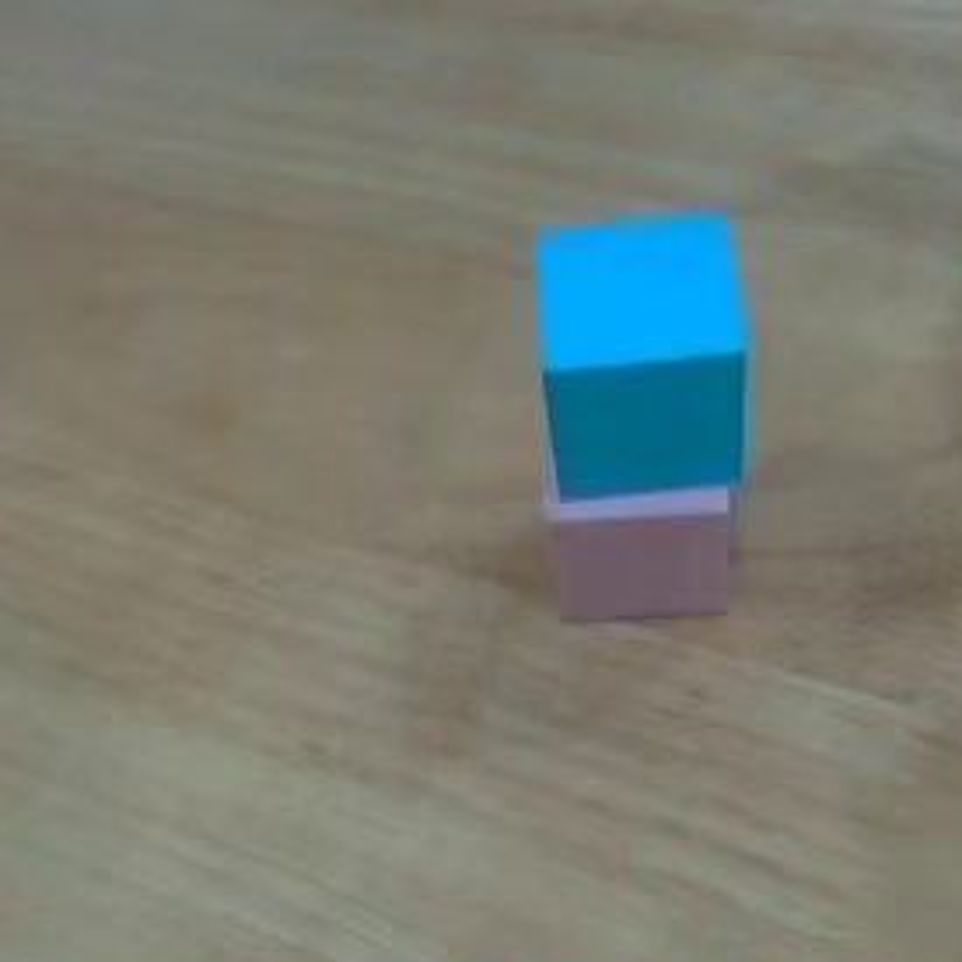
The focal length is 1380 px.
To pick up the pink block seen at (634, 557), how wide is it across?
30 mm.
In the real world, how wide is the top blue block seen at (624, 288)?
30 mm.
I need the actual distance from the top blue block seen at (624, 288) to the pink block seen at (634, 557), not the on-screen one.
46 mm.
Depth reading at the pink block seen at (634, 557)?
230 mm.
